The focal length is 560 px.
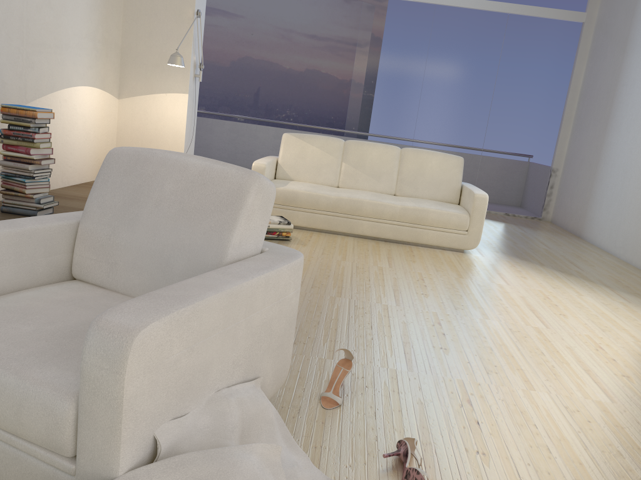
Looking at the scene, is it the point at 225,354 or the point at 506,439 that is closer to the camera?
the point at 225,354

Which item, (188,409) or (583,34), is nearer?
(188,409)

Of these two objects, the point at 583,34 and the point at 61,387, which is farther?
the point at 583,34

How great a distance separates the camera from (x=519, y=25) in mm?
7573

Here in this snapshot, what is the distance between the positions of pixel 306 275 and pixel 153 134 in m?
2.84

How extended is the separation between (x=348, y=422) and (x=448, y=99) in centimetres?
666

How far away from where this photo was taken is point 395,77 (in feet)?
25.7

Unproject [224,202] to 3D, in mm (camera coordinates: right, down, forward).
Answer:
(-301, -117, 1739)

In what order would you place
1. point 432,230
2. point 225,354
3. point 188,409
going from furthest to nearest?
point 432,230
point 225,354
point 188,409

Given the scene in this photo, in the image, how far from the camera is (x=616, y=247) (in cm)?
598

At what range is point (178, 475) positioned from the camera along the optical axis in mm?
1214

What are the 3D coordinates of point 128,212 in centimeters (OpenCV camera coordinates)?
(-64, -9, 184)

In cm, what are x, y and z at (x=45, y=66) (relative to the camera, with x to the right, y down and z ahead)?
(-211, -133, 426)

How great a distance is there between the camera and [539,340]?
10.1ft

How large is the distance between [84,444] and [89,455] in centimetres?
3

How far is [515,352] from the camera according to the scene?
9.31ft

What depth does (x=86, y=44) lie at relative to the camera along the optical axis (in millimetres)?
4821

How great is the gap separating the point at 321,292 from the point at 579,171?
5.28m

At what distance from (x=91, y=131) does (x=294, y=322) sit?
4017mm

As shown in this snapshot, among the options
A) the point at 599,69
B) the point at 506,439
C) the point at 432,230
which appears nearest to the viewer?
the point at 506,439

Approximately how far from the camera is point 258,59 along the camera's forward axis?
12.8 m

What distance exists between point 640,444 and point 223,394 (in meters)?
1.62

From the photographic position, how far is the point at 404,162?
5.58 meters
